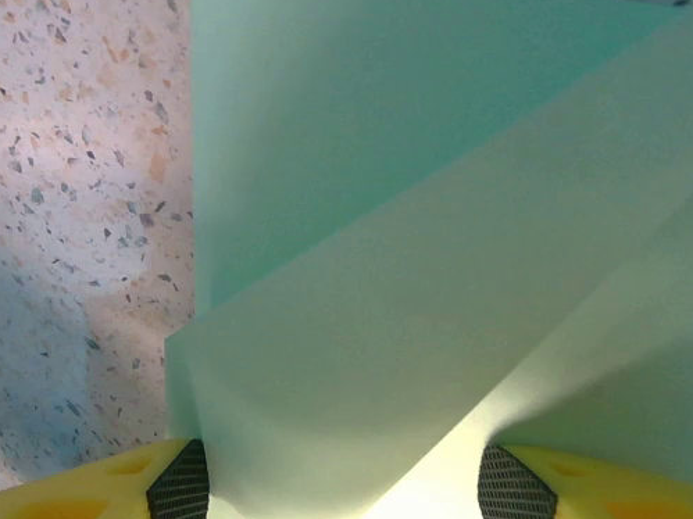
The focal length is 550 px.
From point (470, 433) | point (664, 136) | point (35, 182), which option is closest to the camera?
point (664, 136)

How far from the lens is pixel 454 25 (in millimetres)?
67

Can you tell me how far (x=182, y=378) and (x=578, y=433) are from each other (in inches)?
3.03

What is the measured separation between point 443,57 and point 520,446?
0.060 meters

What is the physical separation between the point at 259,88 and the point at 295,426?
6.3 centimetres

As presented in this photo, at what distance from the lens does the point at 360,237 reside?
8.4 cm

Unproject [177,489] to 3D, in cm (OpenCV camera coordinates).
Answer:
(-2.5, 3.4, 7.8)

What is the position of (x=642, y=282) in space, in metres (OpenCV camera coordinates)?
(0.038, 0.003, 0.070)

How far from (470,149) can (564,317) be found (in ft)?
0.088

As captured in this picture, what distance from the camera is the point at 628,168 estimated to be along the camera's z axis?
65 millimetres

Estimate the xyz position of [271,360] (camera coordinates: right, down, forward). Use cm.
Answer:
(-1.4, 1.9, 10.2)

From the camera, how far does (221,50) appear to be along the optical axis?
0.081 m

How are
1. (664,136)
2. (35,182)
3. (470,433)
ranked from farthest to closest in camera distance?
(35,182) → (470,433) → (664,136)

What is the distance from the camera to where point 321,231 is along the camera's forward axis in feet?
0.281

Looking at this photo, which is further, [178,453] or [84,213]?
[84,213]

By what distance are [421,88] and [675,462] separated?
0.211 feet

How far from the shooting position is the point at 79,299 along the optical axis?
0.119 metres

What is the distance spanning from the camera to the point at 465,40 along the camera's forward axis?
0.067 m

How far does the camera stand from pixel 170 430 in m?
0.123

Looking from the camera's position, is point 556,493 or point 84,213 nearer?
point 556,493

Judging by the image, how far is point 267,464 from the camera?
113 mm

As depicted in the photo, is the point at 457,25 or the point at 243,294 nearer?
the point at 457,25

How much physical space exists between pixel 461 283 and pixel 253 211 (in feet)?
0.116
